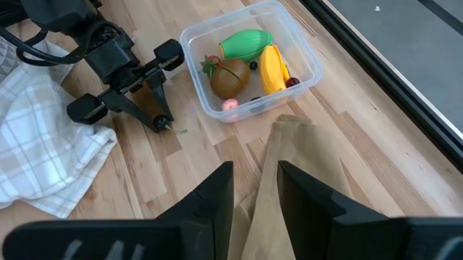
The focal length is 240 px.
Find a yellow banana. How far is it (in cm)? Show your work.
Pixel: (273, 68)
Endpoints: (259, 73), (285, 64)
Span in the image = √((285 - 259)² + (73 - 64)²) = 28 px
Actual span ≈ 4.4 cm
Distance = focal length × actual span / span in the image = 240 × 4.4 / 28 = 37.7 cm
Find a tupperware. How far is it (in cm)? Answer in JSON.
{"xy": [249, 61], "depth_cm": 39.2}
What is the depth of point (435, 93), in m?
1.263
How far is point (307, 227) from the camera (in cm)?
7.2
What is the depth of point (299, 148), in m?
0.336
